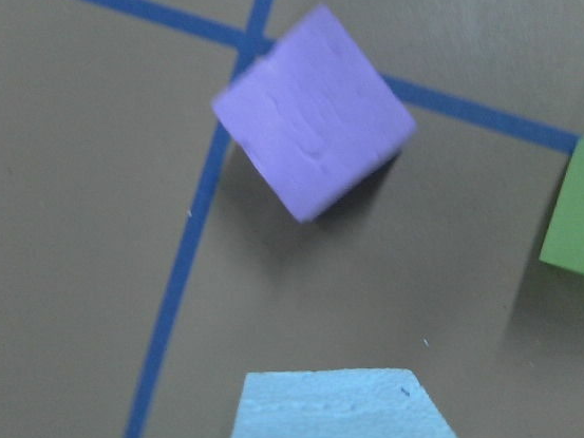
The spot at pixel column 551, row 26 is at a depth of 234 mm.
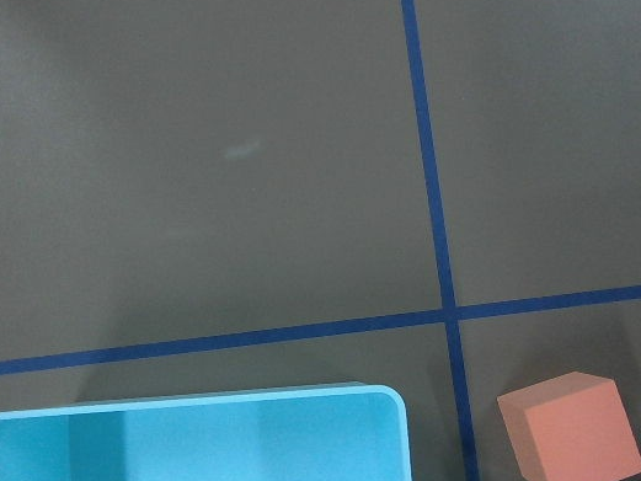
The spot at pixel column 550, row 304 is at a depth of 426 mm.
